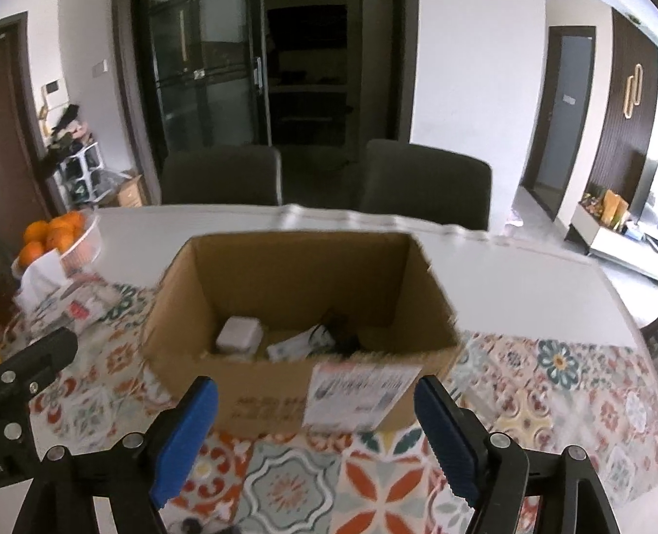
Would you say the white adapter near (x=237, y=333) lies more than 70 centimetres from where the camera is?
no
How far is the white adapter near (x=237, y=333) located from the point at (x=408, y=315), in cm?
19.5
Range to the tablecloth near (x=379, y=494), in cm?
22.8
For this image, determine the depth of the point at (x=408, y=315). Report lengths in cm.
31.0
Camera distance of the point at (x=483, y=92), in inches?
42.1
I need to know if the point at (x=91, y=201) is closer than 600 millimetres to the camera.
no
